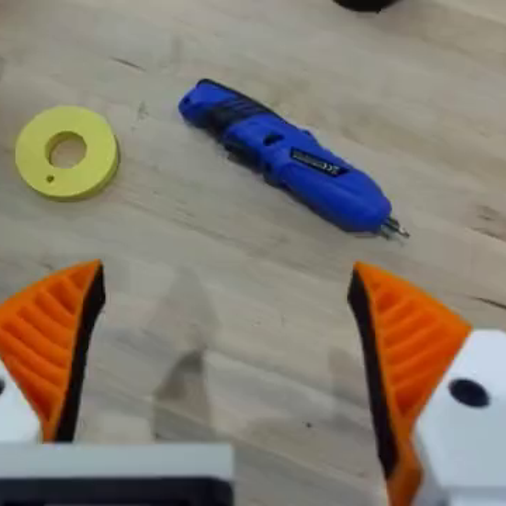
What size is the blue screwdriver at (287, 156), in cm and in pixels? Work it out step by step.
True span ≈ 21.3 cm
Edges: (196, 87), (391, 234)
Span in the image = sqrt((391 - 196)^2 + (234 - 87)^2) = 244 px
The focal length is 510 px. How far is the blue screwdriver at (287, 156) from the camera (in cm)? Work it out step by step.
Depth = focal length * true span / span in the image = 510 * 21.3 / 244 = 44.5 cm
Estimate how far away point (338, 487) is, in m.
0.391
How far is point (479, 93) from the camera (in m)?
0.487
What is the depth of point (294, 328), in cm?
42.5
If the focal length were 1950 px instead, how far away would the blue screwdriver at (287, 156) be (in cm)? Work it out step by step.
Depth = focal length * true span / span in the image = 1950 * 21.3 / 244 = 170.2 cm
